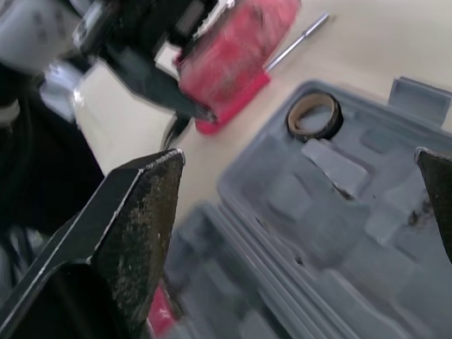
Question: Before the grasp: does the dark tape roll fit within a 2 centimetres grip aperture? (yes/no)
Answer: no

